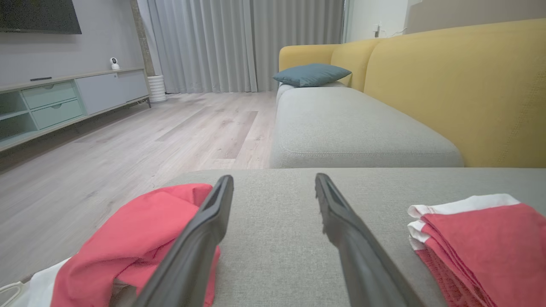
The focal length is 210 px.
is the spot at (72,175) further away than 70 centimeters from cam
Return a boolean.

True

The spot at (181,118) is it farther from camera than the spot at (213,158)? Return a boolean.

True

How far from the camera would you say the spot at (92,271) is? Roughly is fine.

Around 19 centimeters.

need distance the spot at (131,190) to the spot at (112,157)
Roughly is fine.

Around 56 centimeters.

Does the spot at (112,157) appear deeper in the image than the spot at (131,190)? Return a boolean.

True

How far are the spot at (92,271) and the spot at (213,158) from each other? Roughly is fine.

Around 116 centimeters.

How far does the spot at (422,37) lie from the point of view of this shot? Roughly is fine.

Around 89 centimeters.

